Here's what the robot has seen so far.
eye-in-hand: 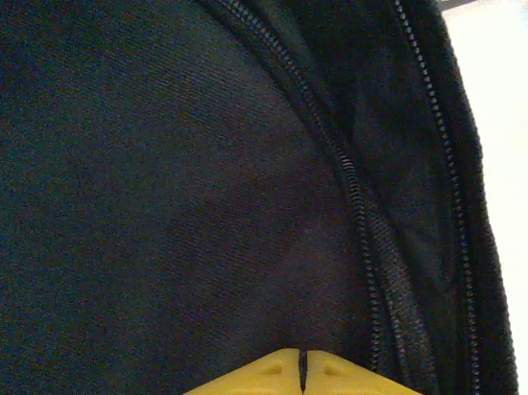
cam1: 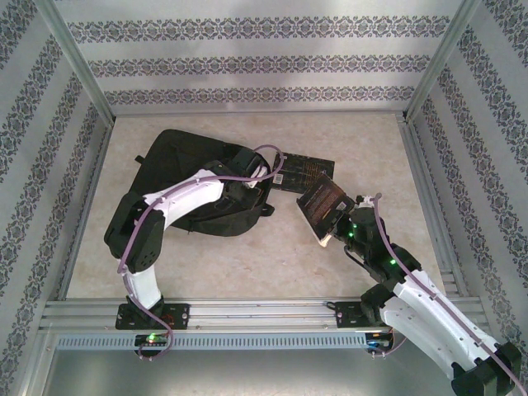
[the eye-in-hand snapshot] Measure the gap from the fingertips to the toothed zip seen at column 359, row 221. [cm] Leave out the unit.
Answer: 4.8
